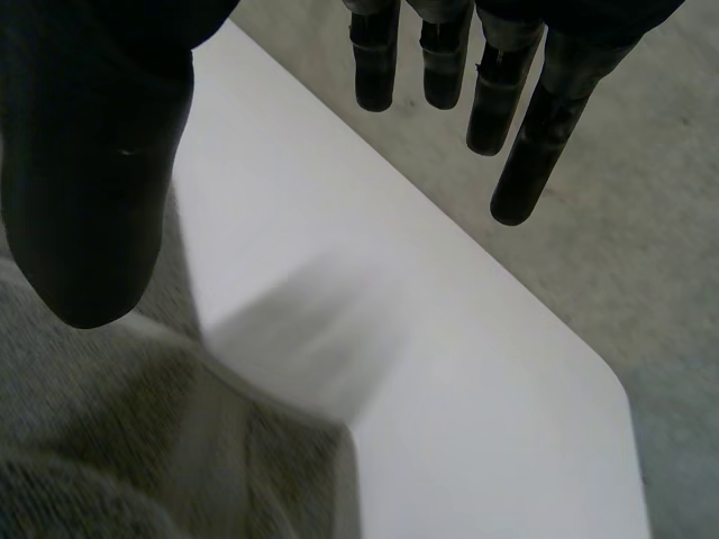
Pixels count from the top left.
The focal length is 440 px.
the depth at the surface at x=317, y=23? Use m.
Around 0.580 metres.
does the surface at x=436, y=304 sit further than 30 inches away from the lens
no
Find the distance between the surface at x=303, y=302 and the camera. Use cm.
The camera is 31.6 centimetres from the surface at x=303, y=302.
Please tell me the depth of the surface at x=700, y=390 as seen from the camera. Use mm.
Its depth is about 533 millimetres.
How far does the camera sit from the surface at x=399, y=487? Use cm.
Around 25.7 centimetres.
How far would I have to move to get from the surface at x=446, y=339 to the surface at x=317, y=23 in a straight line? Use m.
0.450 metres
